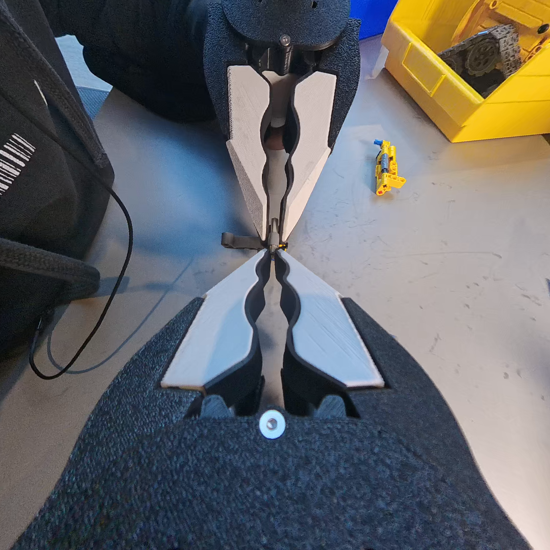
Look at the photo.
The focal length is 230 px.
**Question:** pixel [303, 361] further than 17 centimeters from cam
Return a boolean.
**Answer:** false

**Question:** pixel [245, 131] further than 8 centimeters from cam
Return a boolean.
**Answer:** true

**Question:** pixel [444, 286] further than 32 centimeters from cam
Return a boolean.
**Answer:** false

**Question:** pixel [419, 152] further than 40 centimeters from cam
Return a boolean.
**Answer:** false

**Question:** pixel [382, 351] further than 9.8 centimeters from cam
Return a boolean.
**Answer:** false

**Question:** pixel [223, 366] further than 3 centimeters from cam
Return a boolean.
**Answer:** true

